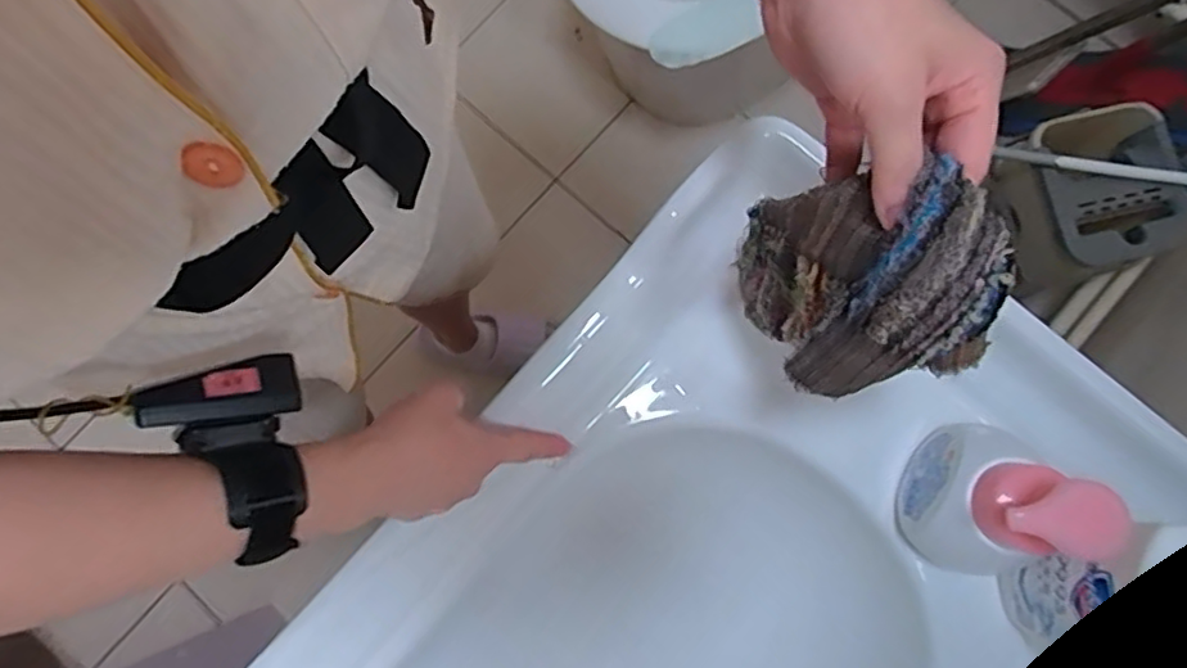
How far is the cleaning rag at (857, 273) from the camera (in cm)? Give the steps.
Opposite edges: (737, 273), (1015, 273)
Physical size ≈ 12.1 cm
Apparent size = 1015 − 737 = 278 px
Focal length ≈ 740 px
Distance from the camera = focal length × physical size ÷ apparent size = 740 × 12.1 ÷ 278 = 32.2 cm
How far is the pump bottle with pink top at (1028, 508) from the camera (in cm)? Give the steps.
Opposite edges: (916, 445), (1119, 554)
Physical size ≈ 12.5 cm
Apparent size = √((1119 − 916)² + (554 − 445)²) = 230 px
Distance from the camera = focal length × physical size ÷ apparent size = 740 × 12.5 ÷ 230 = 40.2 cm
